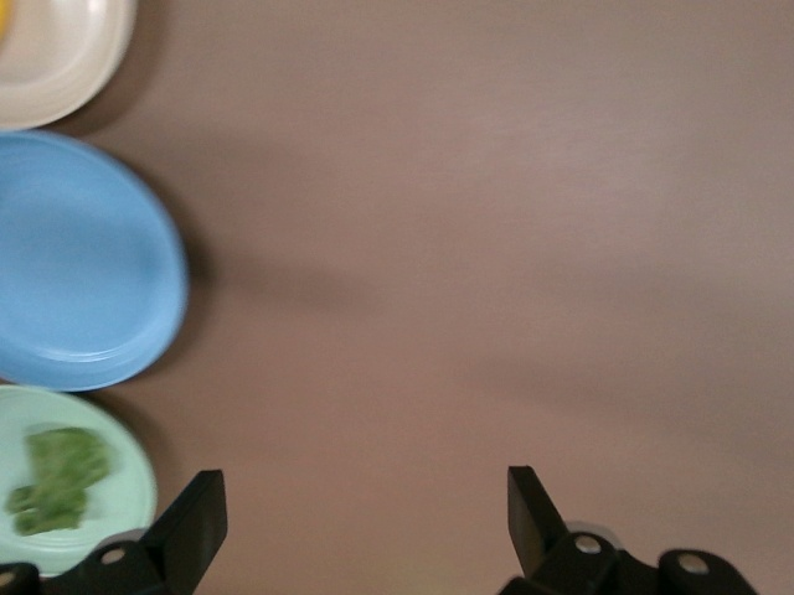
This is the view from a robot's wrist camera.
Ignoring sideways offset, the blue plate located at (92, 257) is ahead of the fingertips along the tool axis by 22 centimeters.
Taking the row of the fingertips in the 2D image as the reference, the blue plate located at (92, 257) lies above it.
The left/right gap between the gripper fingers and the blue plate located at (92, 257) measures 23 centimeters left.
